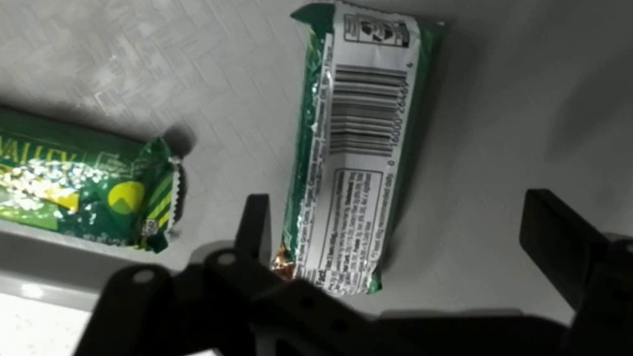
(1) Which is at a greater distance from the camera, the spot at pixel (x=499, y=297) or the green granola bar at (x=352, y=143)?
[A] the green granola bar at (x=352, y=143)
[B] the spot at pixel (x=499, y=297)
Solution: B
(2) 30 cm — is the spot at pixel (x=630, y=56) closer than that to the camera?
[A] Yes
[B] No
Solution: A
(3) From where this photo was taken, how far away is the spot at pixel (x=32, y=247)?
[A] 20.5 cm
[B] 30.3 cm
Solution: A
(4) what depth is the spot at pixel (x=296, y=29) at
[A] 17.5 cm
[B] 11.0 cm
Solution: A
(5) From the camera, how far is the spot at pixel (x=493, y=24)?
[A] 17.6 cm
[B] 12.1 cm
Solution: A
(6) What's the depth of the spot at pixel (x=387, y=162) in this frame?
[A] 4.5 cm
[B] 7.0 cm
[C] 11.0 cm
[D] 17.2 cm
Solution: D
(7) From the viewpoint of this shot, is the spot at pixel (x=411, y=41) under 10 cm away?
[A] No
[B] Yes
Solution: A
